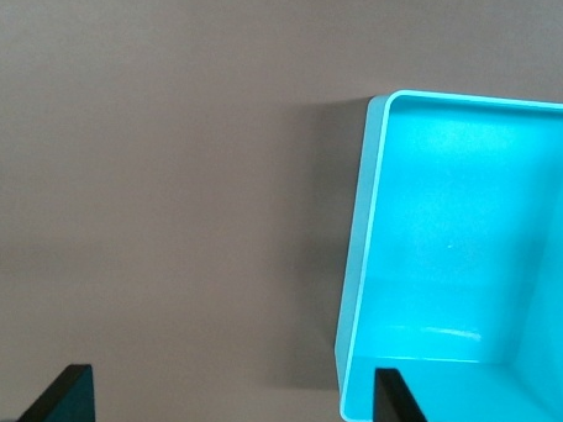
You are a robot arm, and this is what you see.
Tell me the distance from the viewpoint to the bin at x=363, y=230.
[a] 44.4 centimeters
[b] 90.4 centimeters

a

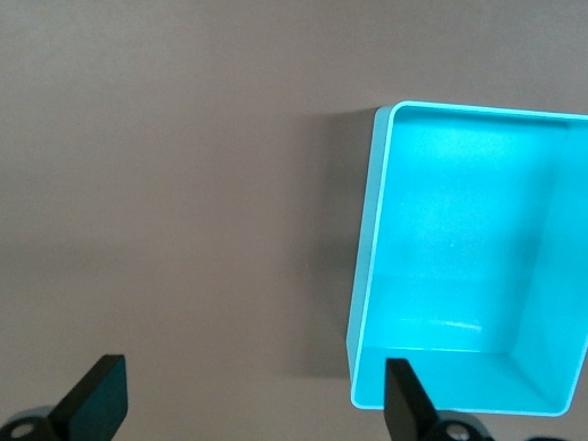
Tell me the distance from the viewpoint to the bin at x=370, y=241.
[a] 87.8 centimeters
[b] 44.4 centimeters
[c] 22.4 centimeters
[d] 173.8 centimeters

b

